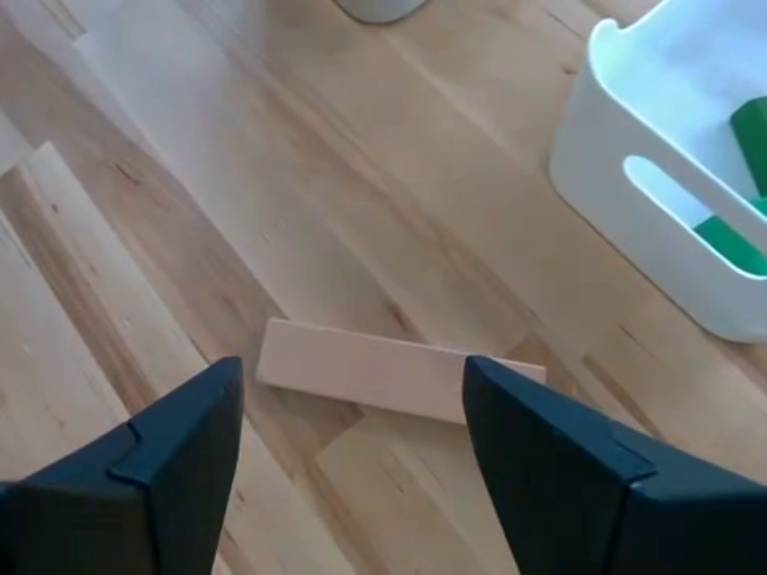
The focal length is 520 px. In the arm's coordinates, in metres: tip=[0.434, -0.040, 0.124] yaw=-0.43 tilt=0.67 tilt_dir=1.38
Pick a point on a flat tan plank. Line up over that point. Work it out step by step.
Flat tan plank: at (397, 371)
Going straight down, the gripper lands at: (387, 413)
Gap right in the image ≈ 0.005 m
Gap up in the image ≈ 0.019 m
Image right, in the arm's axes = (cos(yaw), sin(yaw)) = (cos(-0.43), sin(-0.43)) = (0.909, -0.417)
Image up, in the arm's axes = (-sin(yaw), cos(yaw)) = (0.417, 0.909)
Move = gap right × image right + gap up × image up = 0.005 × (0.909, -0.417) + 0.019 × (0.417, 0.909) = (0.012, 0.015) m
Target = tip + move = (0.434, -0.040) + (0.012, 0.015) = (0.446, -0.025) m
Distance to move = √(0.012² + 0.015²) = 0.019 m
Already lined up (within 0.02 m)? 0.019 < 0.02, so yes
